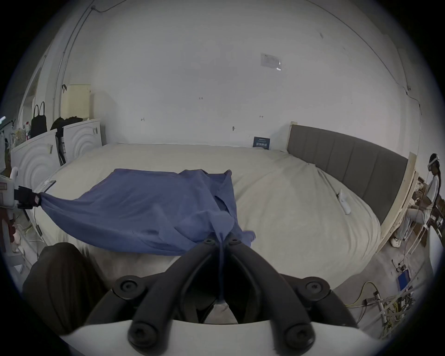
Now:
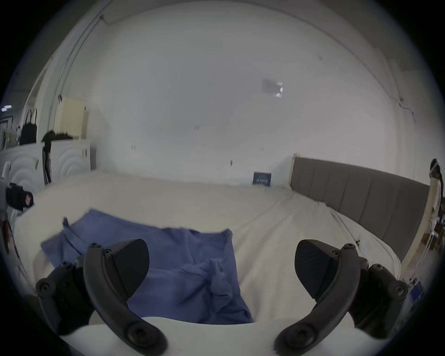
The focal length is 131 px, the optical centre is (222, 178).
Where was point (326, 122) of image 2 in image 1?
[324, 95]
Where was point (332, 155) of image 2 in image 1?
[330, 126]
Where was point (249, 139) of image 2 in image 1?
[250, 107]
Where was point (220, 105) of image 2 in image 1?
[222, 77]
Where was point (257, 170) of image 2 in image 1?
[256, 135]
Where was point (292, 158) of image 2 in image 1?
[290, 126]
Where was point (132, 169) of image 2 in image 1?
[143, 138]
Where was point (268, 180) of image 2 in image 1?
[267, 144]
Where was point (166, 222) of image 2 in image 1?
[181, 170]
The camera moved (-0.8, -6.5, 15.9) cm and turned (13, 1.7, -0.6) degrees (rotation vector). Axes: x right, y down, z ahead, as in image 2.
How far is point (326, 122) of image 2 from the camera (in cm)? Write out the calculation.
Same point in image 1: (324, 95)
Lens distortion: too large to triangulate
Estimated depth ≈ 112.3 cm
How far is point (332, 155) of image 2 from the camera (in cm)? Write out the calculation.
Same point in image 1: (330, 126)
Lens distortion: too large to triangulate
Estimated depth ≈ 120.6 cm
